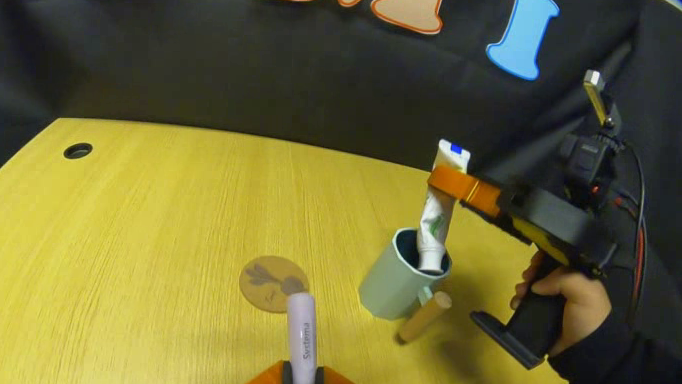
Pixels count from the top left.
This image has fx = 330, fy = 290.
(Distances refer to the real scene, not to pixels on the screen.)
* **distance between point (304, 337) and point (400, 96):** 0.64 m
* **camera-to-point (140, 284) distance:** 0.25 m
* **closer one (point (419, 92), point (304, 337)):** point (304, 337)
